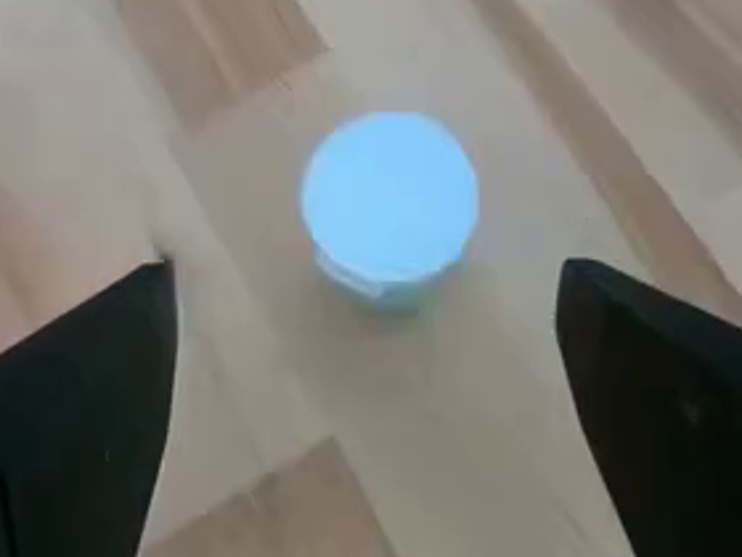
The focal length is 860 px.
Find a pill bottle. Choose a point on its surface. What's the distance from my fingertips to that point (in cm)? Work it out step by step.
Where the fingertips would meet: at (378, 303), depth ≈ 11.0 cm
Pill bottle: at (390, 205), depth ≈ 12.6 cm
Ahead = object depth − fingertip depth = 12.6 − 11.0 = 1.6 cm
Right of the fingertips ≈ 0.3 cm
Down from the fingertips ≈ -1.1 cm
Straight-line distance = √(ahead² + right² + down²) = √(1.6² + 0.3² + (-1.1)²) = 2.0 cm
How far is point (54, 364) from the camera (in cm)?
7.5
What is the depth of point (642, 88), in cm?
19.1
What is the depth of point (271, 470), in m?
0.176
